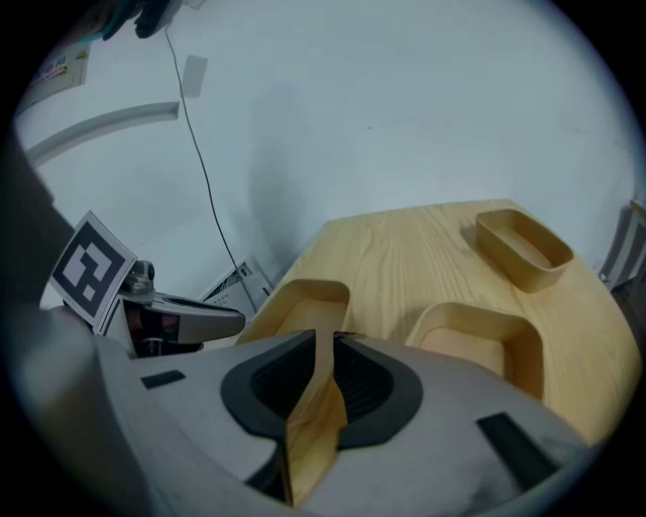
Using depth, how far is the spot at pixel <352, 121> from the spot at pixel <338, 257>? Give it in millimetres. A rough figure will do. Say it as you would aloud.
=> Three hundred sixty-seven millimetres
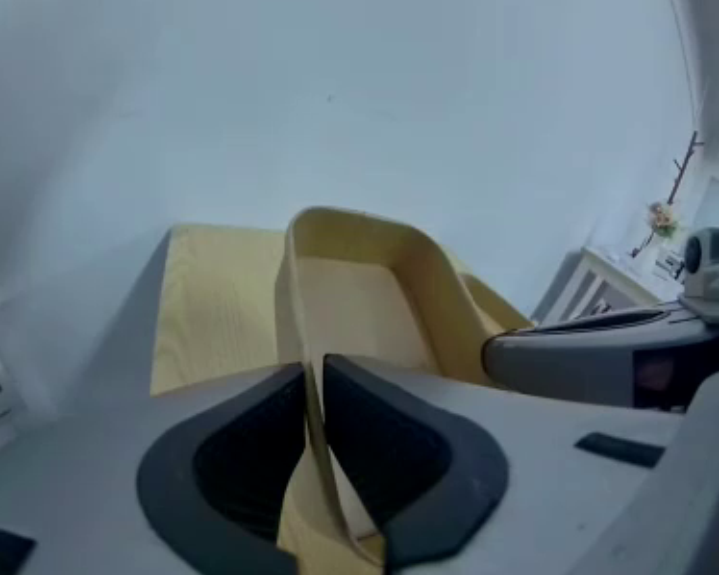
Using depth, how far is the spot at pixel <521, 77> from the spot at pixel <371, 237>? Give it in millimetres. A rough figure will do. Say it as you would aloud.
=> Six hundred forty-three millimetres
